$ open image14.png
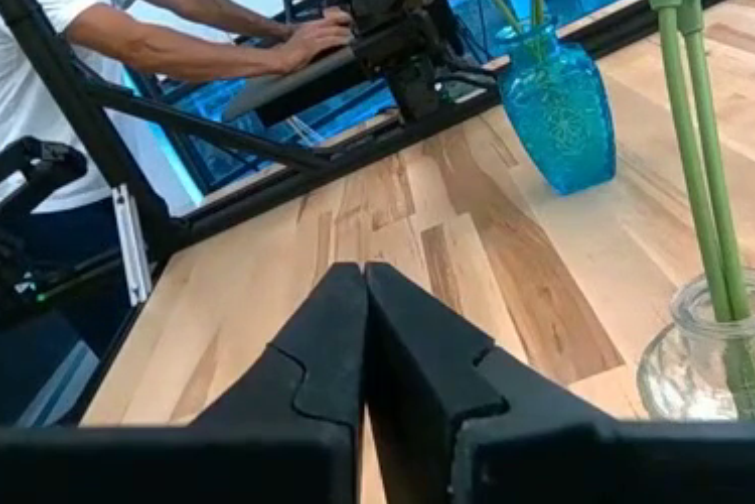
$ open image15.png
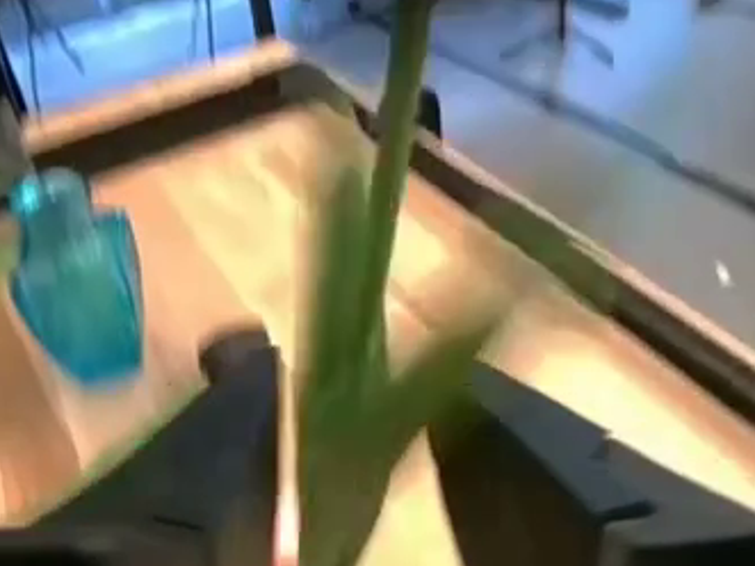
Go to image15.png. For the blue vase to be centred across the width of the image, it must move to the right.
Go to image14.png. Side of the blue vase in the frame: right.
